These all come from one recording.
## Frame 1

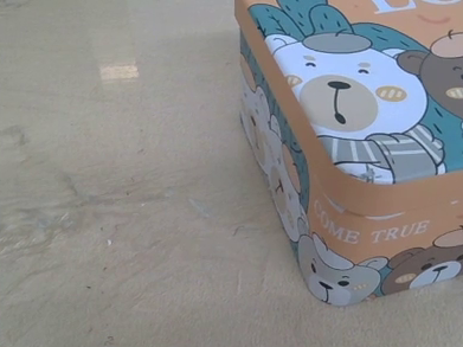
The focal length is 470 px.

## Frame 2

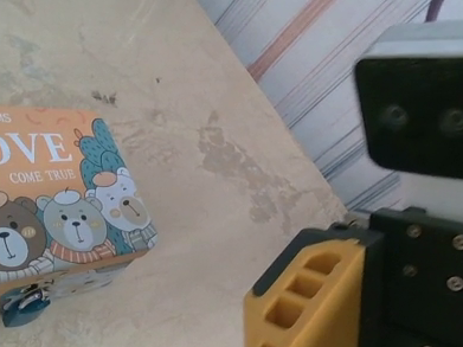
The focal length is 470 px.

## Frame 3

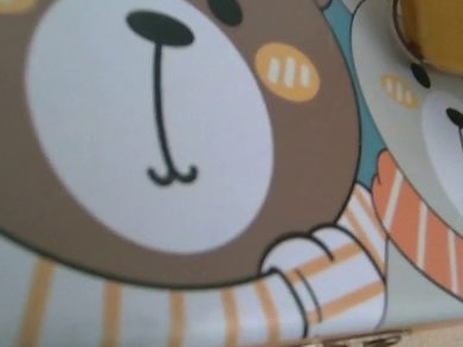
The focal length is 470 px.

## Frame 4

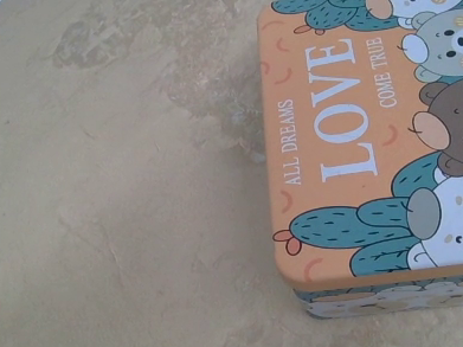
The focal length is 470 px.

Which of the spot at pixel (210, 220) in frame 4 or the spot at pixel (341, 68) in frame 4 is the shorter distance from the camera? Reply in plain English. Of the spot at pixel (210, 220) in frame 4 and the spot at pixel (341, 68) in frame 4, nearest the camera position is the spot at pixel (341, 68) in frame 4.
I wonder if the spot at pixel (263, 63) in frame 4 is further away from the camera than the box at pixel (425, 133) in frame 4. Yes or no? yes
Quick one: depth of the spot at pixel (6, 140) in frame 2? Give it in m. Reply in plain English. Judging by eye, the spot at pixel (6, 140) in frame 2 is 0.319 metres from the camera.
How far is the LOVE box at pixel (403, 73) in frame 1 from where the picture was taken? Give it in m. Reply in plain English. The LOVE box at pixel (403, 73) in frame 1 sits 0.150 metres from the camera.
